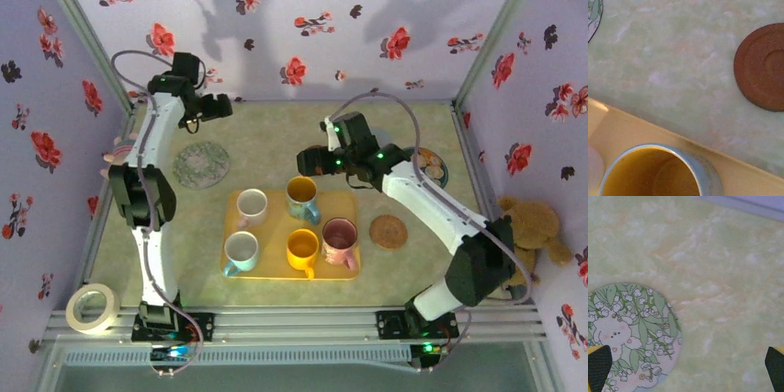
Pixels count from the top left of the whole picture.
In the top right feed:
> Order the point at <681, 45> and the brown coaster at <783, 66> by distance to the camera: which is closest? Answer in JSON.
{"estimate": "brown coaster at <783, 66>"}
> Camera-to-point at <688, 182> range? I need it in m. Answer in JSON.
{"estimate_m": 0.287}
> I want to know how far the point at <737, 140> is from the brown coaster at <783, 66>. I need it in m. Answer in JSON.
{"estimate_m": 0.103}
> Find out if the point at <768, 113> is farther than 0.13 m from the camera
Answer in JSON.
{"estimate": true}
